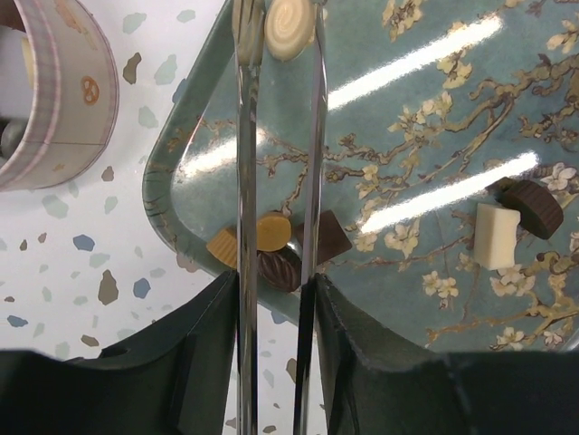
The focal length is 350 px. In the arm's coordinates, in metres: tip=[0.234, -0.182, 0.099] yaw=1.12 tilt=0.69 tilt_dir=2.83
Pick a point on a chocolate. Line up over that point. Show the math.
Chocolate: pixel (541, 212)
Where the gripper would land: (294, 240)
Gap right in the picture ≈ 0.135 m
Gap up in the picture ≈ 0.023 m
Picture right, in the arm's axes = (cos(yaw), sin(yaw)) = (cos(1.12), sin(1.12)) = (0.436, 0.900)
Picture up, in the arm's axes = (-sin(yaw), cos(yaw)) = (-0.900, 0.436)
Move = gap right × picture right + gap up × picture up = 0.135 × (0.436, 0.900) + 0.023 × (-0.900, 0.436) = (0.038, 0.132) m
Target = tip + move = (0.234, -0.182) + (0.038, 0.132) = (0.272, -0.050) m
Length of the move = √(0.038² + 0.132²) = 0.137 m
Lined up before moving (within 0.02 m)? 0.137 ≥ 0.02, so no
